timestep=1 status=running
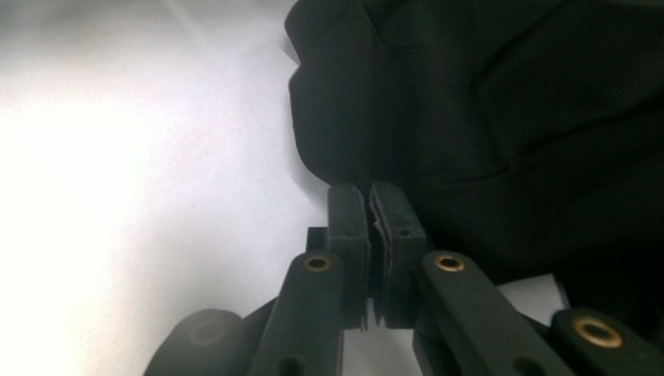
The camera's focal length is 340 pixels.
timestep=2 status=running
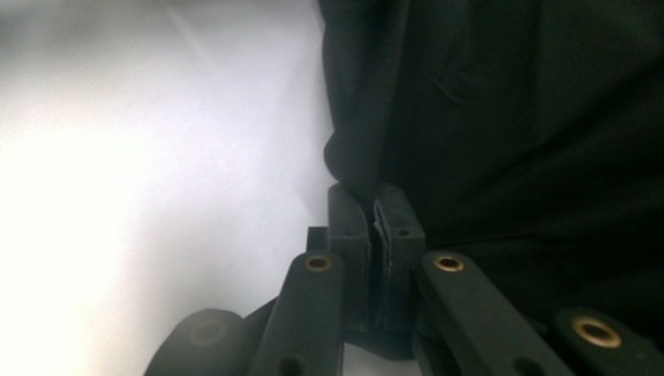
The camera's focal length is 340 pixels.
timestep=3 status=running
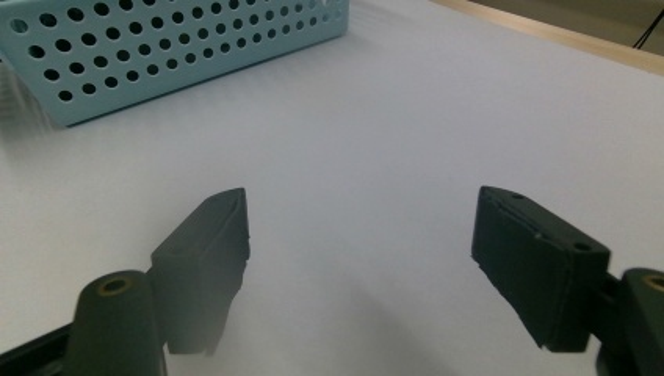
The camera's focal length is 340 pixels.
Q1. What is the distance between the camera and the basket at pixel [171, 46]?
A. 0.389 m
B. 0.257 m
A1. B

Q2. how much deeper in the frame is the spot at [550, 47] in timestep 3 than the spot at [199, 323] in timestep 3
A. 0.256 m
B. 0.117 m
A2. A

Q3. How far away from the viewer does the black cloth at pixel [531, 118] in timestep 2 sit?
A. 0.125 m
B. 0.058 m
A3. A

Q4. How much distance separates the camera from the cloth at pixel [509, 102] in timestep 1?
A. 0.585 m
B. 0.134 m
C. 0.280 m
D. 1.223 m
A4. B

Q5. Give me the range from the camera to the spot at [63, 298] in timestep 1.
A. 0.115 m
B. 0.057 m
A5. A

